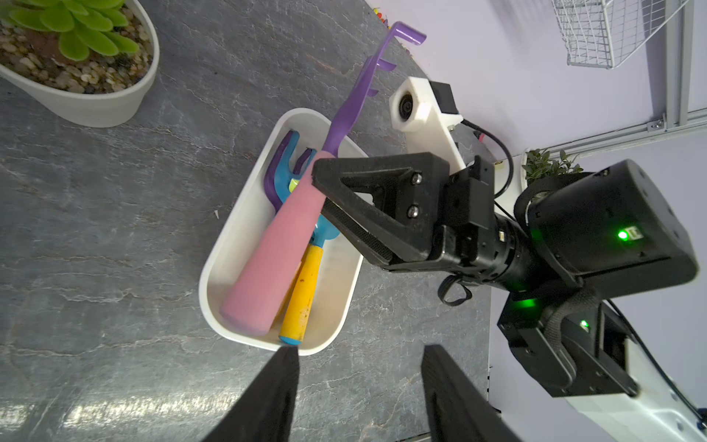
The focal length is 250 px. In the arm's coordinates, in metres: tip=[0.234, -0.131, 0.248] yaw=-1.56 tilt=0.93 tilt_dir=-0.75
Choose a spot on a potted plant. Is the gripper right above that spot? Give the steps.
Potted plant: at (79, 49)
Where the gripper would land: (356, 358)
Offset right in the picture: about -0.100 m
Offset up in the picture: about 0.150 m
Picture right, in the arm's axes = (cos(yaw), sin(yaw)) = (cos(-1.56), sin(-1.56)) = (0.011, -1.000)
Picture up, in the arm's axes = (-sin(yaw), cos(yaw)) = (1.000, 0.011)
Move = offset right * picture right + offset up * picture up = -0.100 * (0.011, -1.000) + 0.150 * (1.000, 0.011) = (0.149, 0.102) m
Target = tip + move = (0.234, -0.131) + (0.149, 0.102) = (0.383, -0.029) m
Length of the move = sqrt(0.149^2 + 0.102^2) = 0.181 m
Lined up (within 0.02 m)? 0.181 >= 0.02, so no
